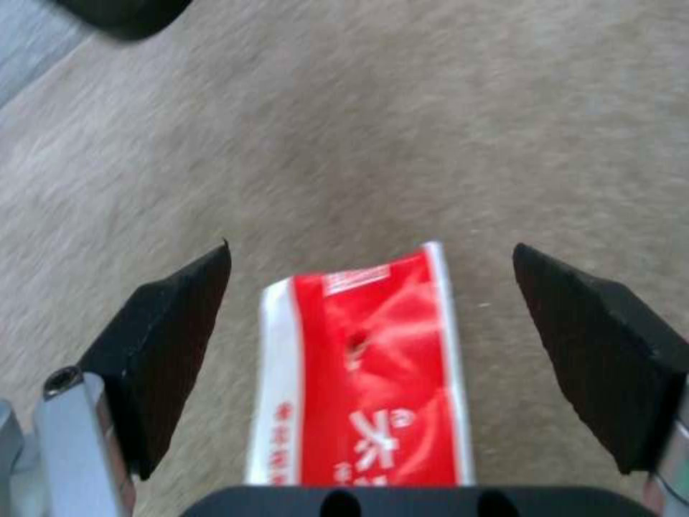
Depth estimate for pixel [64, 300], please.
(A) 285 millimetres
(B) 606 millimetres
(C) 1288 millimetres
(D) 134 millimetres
(A)

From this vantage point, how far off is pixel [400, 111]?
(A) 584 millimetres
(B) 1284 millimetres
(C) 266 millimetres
(C)

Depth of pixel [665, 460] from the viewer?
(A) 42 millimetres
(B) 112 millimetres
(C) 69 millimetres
(C)

